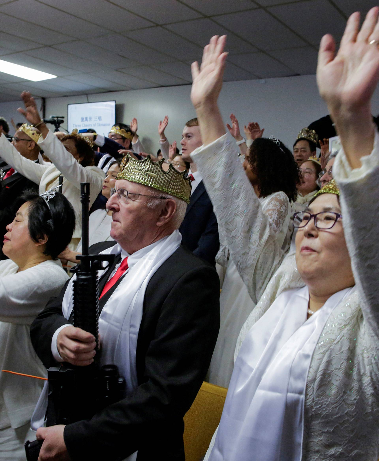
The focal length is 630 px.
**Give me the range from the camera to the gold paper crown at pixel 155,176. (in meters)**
roughly 1.83 m

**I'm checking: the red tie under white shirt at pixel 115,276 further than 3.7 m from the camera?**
no

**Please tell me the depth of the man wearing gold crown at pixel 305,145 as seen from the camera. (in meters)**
roughly 4.12 m

